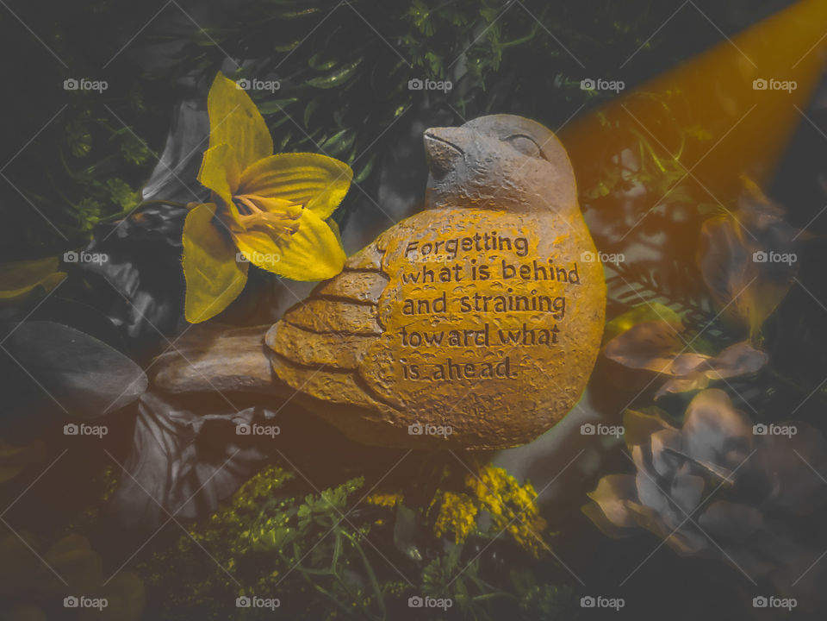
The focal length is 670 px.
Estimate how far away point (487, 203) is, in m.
0.193
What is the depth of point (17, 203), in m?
0.203
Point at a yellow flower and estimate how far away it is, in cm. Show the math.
Pixel: (257, 209)
Endpoints: (226, 307), (251, 100)
Span in pixels = √((251 - 226)² + (307 - 100)²) = 209 px
Real span ≈ 6.1 cm
Distance = focal length × real span / span in pixels = 670 × 6.1 / 209 = 19.6 cm
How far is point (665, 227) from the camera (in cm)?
19.9
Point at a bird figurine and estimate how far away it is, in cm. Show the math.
Pixel: (438, 308)
Endpoints: (159, 391), (587, 228)
Span in pixels = √((587 - 159)² + (391 - 228)²) = 458 px
Real span ≈ 12.7 cm
Distance = focal length × real span / span in pixels = 670 × 12.7 / 458 = 18.6 cm
